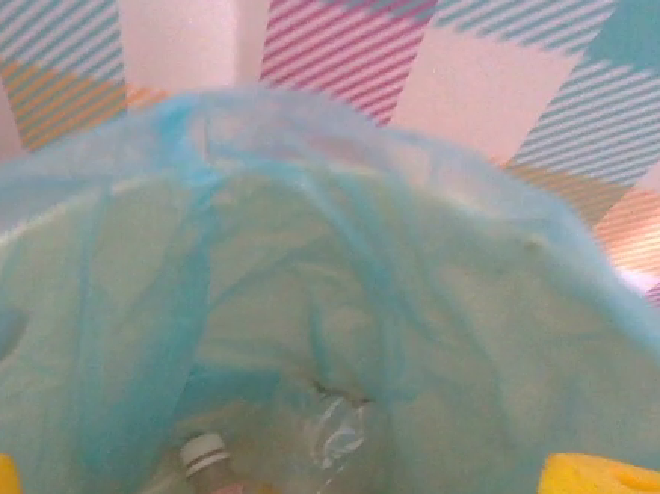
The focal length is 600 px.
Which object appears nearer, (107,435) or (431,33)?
(107,435)

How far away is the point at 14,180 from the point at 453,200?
12.9cm

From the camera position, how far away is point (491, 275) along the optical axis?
0.623 ft

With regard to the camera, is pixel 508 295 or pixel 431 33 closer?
pixel 508 295

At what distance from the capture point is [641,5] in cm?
31.7

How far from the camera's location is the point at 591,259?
0.18 m

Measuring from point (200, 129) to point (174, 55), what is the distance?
0.21 m

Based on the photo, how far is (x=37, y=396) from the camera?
8.40 inches

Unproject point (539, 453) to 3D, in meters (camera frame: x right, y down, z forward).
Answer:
(0.075, 0.075, 0.219)

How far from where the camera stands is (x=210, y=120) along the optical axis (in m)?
0.18

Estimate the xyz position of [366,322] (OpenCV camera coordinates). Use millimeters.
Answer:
(14, 30, 240)

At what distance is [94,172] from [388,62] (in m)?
0.23

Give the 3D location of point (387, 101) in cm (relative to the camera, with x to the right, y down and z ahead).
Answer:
(3.5, -9.1, 38.0)

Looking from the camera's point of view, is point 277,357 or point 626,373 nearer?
point 626,373

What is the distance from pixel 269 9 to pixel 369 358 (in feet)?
0.66

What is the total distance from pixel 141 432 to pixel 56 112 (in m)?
0.24

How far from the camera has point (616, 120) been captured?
37.9 centimetres

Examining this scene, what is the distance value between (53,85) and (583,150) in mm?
355

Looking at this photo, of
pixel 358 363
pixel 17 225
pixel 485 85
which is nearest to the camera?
pixel 17 225

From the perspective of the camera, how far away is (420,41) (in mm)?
343

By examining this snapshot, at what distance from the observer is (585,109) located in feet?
1.23

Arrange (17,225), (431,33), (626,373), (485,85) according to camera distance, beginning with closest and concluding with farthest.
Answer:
1. (17,225)
2. (626,373)
3. (431,33)
4. (485,85)

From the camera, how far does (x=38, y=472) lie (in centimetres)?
23.8
